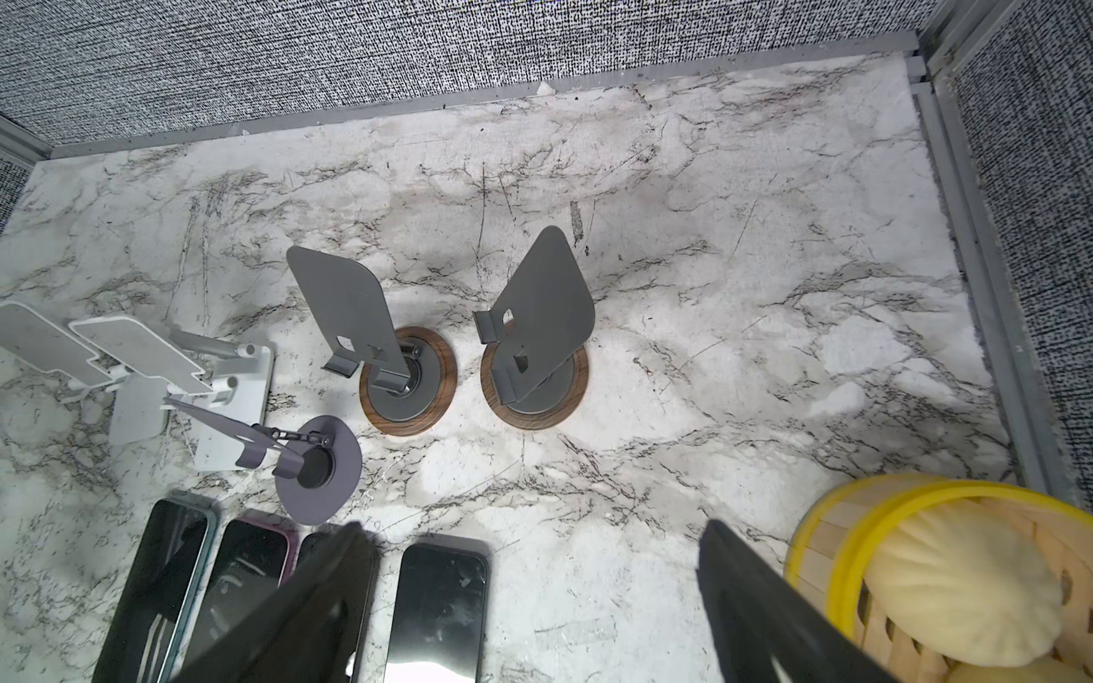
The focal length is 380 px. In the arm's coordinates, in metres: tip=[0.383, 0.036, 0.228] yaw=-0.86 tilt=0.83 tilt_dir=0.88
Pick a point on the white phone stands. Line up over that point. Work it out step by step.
White phone stands: pixel (141, 349)
Spot straight below the gripper: (584, 504)
Error right in the picture ≈ -0.332 m
Error up in the picture ≈ 0.101 m
Picture right, in the arm's axes = (cos(yaw), sin(yaw)) = (cos(-0.86), sin(-0.86)) = (0.652, -0.758)
Picture up, in the arm's axes = (-sin(yaw), cos(yaw)) = (0.758, 0.652)
Move = error right × picture right + error up × picture up = -0.332 × (0.652, -0.758) + 0.101 × (0.758, 0.652) = (-0.140, 0.318) m
Goal = tip + move = (0.383, 0.036) + (-0.140, 0.318) = (0.243, 0.354) m
Length of the move = √((-0.140)² + 0.318²) = 0.347 m
Lined up before moving (within 0.02 m)? 0.347 ≥ 0.02, so no
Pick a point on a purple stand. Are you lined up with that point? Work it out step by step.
Purple stand: pixel (319, 467)
Spot straight below the gripper: (584, 504)
Error right in the picture ≈ -0.234 m
Error up in the picture ≈ 0.024 m
Picture right, in the arm's axes = (cos(yaw), sin(yaw)) = (cos(-0.86), sin(-0.86)) = (0.652, -0.758)
Picture up, in the arm's axes = (-sin(yaw), cos(yaw)) = (0.758, 0.652)
Move = error right × picture right + error up × picture up = -0.234 × (0.652, -0.758) + 0.024 × (0.758, 0.652) = (-0.134, 0.193) m
Goal = tip + move = (0.383, 0.036) + (-0.134, 0.193) = (0.249, 0.229) m
Length of the move = √((-0.134)² + 0.193²) = 0.235 m
Lined up (within 0.02 m)? 0.235 ≥ 0.02, so no
